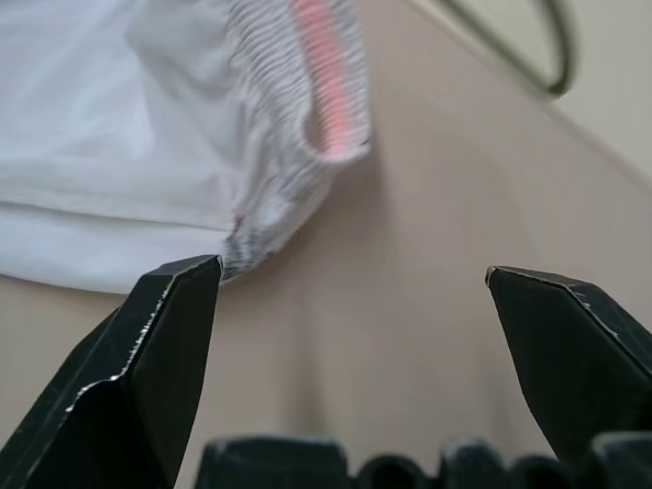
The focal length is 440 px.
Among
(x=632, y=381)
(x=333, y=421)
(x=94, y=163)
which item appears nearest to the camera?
(x=632, y=381)

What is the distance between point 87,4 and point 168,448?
0.292 m

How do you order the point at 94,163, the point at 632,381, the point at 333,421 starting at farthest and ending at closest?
1. the point at 94,163
2. the point at 333,421
3. the point at 632,381

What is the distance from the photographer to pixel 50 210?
7.70 inches

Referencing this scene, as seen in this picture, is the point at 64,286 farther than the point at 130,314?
Yes

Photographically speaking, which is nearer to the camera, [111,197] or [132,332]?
[132,332]

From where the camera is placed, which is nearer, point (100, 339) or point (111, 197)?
point (100, 339)

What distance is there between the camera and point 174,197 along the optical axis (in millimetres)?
194

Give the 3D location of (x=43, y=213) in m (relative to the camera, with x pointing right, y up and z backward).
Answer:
(-0.128, 0.014, -0.194)

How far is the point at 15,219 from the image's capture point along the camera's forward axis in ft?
0.632

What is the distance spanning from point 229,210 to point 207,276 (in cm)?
9.6

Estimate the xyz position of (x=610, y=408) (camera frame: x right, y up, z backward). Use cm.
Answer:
(4.2, -2.4, -6.3)

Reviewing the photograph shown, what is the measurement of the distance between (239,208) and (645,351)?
0.143m

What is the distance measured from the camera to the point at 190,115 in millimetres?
204

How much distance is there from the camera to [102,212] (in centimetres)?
19.4

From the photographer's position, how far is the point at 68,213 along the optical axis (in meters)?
0.195

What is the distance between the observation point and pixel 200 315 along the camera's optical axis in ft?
0.275

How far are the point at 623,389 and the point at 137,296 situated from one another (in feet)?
0.241

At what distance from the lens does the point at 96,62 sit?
9.37 inches

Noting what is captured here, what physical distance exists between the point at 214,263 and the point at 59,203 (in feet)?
0.459

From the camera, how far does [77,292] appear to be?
0.180 metres

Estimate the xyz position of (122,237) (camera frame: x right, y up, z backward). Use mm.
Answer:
(-89, 3, -189)

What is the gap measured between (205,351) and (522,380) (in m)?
0.064
